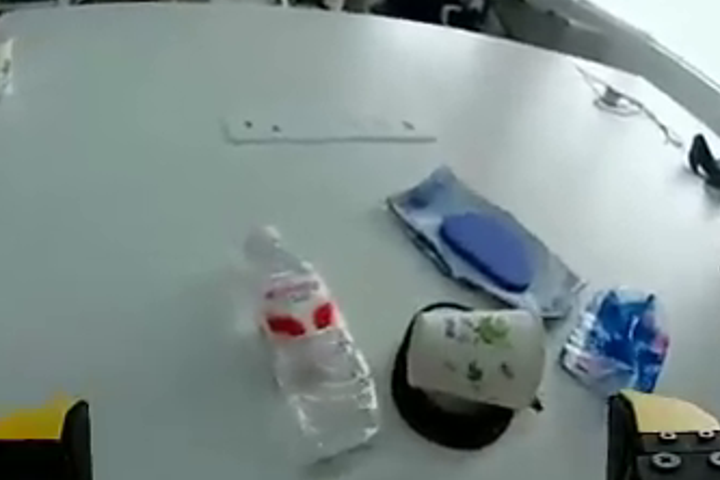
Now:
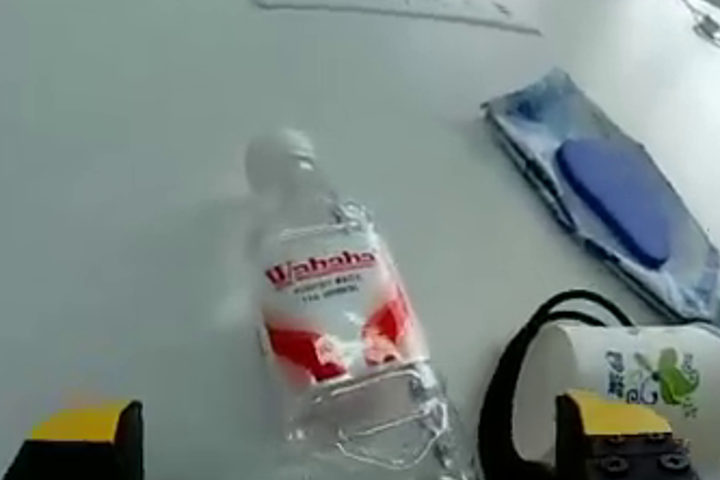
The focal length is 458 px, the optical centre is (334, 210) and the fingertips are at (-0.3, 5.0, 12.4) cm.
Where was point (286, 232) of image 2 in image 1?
[269, 276]
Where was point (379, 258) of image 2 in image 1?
[318, 284]
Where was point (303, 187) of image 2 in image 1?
[277, 255]
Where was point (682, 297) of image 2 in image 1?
[538, 307]
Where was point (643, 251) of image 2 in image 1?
[508, 282]
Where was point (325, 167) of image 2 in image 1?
[284, 248]
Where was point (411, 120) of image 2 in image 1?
[339, 215]
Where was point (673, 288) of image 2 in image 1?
[531, 302]
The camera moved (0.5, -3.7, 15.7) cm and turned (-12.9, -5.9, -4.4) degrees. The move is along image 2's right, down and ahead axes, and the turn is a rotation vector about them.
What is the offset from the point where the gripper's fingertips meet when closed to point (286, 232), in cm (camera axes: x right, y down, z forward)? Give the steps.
Match in image 1: (269, 276)
Lens distortion: small
Without the rotation = (269, 276) rotated by (12.9, 5.9, 4.4) degrees = (316, 169)
Shift in y = 169 - 232 = -63 px
Pixels from centre = 169 - 210 = -41 px
Depth = (focal length * move down - pixels from centre * move ahead) / shift = (458 * (-3.7) - (-41) * 15.7) / (-63) = (-1694.6 - (-643.7)) / (-63) = -1050.9 / (-63) = 16.7 cm
Right of the camera = (x - centre x) * depth / focal length = (286 - 334) * 16.7 / 458 = -1.8 cm
Down from the camera = (y - centre y) * depth / focal length = (232 - 210) * 16.7 / 458 = 0.8 cm
Offset = (right, down, depth) - fingertips = (-1.8, 0.8, 16.7) - (-0.3, 5.0, 12.4) = (-1.5, -4.2, 4.3) cm
Between the fingers? no
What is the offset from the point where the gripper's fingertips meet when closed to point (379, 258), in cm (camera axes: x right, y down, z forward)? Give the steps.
Match in image 1: (318, 284)
Lens distortion: small
Without the rotation = (318, 284) rotated by (12.9, 5.9, 4.4) degrees = (364, 181)
Shift in y = 181 - 258 = -77 px
Pixels from centre = 181 - 210 = -29 px
Depth = (focal length * move down - pixels from centre * move ahead) / shift = (458 * (-3.7) - (-29) * 15.7) / (-77) = (-1694.6 - (-455.3)) / (-77) = -1239.3 / (-77) = 16.1 cm
Right of the camera = (x - centre x) * depth / focal length = (379 - 334) * 16.1 / 458 = 1.6 cm
Down from the camera = (y - centre y) * depth / focal length = (258 - 210) * 16.1 / 458 = 1.7 cm
Offset = (right, down, depth) - fingertips = (1.6, 1.7, 16.1) - (-0.3, 5.0, 12.4) = (1.9, -3.3, 3.7) cm
Between the fingers? no
